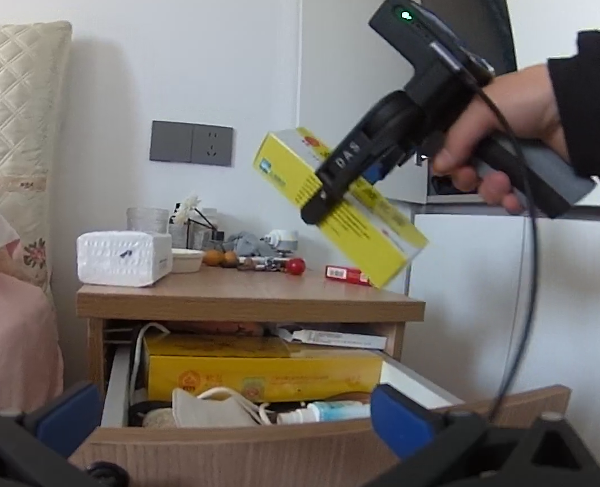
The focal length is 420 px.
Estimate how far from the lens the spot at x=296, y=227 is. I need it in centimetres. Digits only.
93.4

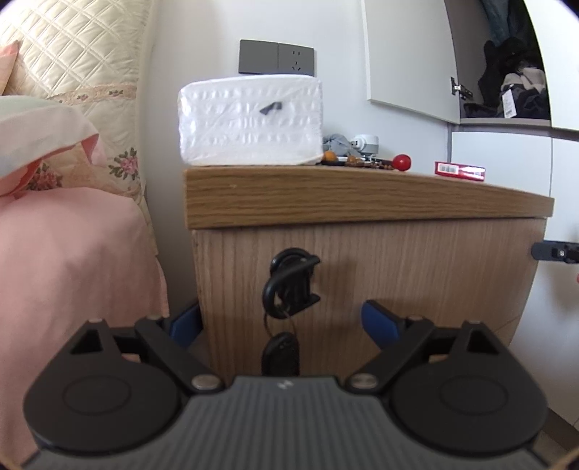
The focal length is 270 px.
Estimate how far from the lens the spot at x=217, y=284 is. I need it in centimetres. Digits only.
12.1

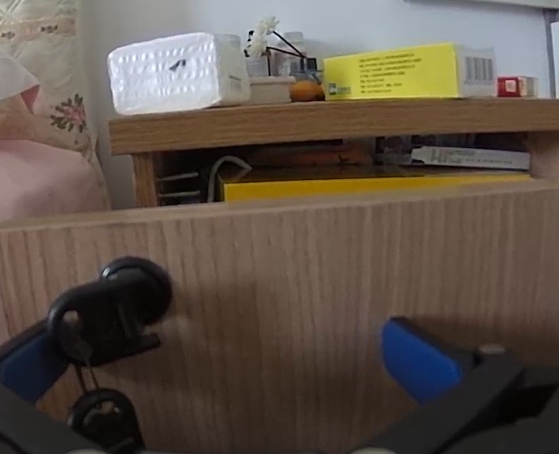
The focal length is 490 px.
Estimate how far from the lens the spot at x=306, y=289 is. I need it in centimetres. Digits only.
15.1

